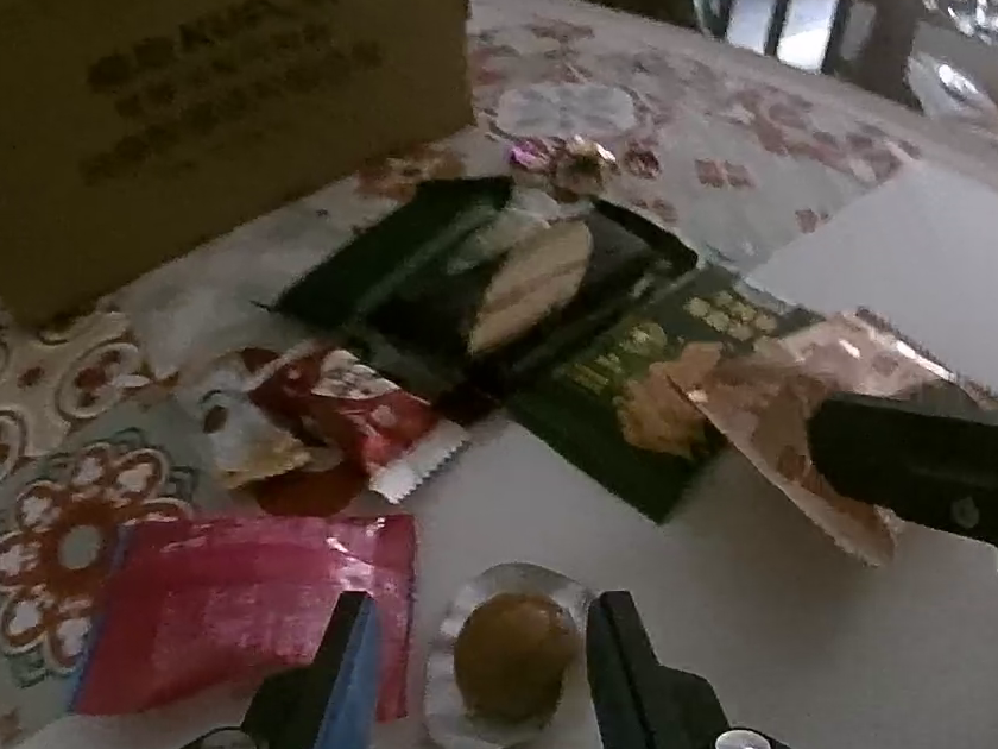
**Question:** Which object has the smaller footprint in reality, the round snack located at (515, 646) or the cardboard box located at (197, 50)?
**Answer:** round snack

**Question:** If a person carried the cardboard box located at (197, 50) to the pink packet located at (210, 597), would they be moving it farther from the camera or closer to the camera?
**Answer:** closer

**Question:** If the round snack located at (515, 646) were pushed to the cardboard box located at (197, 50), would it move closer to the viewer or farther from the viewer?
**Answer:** farther

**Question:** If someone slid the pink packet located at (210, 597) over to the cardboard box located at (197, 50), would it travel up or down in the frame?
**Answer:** up

